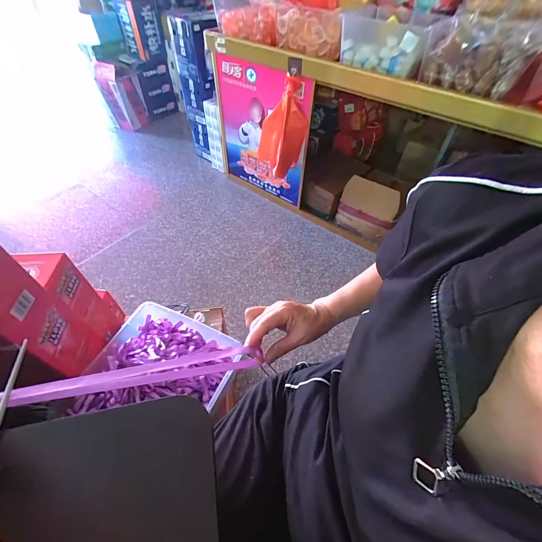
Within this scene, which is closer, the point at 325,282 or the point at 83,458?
the point at 83,458

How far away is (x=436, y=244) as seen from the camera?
0.210 metres

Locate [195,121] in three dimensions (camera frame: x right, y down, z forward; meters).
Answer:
(-0.500, -0.992, 1.823)

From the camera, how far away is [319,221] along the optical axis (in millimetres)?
1560

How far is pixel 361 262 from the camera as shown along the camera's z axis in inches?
55.24

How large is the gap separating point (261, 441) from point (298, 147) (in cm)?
129.9

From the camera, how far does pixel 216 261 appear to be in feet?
4.471

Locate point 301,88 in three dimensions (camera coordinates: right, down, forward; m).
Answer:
(0.130, -0.770, 1.162)

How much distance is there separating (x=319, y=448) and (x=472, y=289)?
0.841 feet

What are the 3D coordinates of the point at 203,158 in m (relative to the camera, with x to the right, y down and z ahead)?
(-0.486, -0.810, 1.989)

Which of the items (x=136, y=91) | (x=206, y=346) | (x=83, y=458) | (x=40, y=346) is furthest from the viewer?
(x=136, y=91)

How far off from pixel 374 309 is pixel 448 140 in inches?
65.97

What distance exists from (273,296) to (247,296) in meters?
0.118

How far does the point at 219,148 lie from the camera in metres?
1.858

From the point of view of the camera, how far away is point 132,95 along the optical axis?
2291 millimetres

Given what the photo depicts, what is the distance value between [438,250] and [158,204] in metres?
1.723

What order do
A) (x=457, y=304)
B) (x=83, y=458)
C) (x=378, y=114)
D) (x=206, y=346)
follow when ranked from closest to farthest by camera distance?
(x=457, y=304), (x=83, y=458), (x=206, y=346), (x=378, y=114)

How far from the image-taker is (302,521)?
0.303 meters

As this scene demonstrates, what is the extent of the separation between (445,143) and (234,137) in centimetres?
117.3

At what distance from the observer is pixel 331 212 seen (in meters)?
1.502

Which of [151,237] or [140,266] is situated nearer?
[140,266]

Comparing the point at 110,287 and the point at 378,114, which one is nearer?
the point at 110,287

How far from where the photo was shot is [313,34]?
1.078 m
